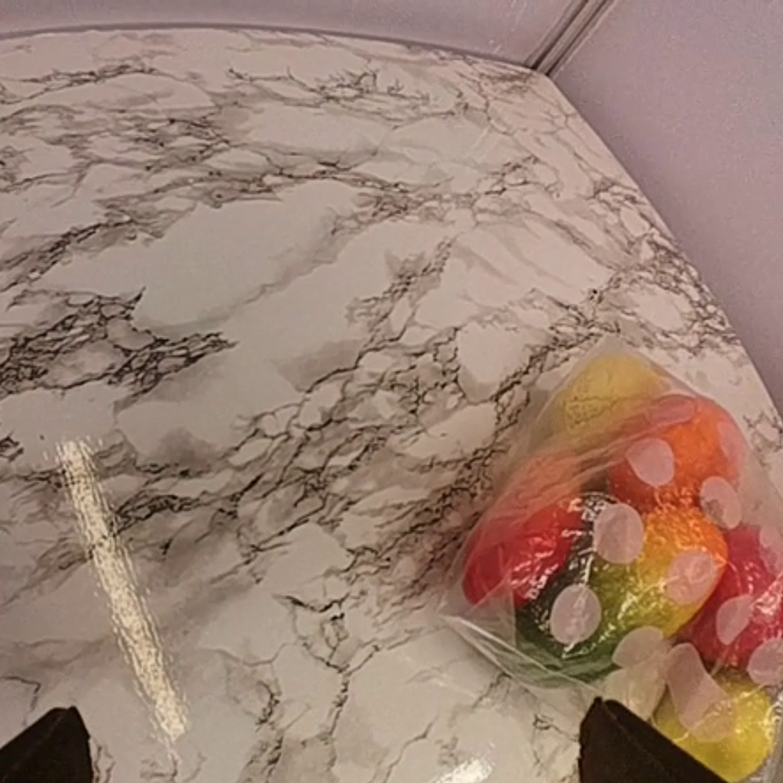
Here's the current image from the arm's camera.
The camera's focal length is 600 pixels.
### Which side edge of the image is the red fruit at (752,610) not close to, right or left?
left

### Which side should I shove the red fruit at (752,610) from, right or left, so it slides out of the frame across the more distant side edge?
right

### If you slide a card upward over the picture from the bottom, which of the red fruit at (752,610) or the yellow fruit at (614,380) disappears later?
the yellow fruit

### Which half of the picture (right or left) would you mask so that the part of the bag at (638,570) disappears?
right

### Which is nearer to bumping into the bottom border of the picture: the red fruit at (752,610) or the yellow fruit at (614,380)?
the red fruit

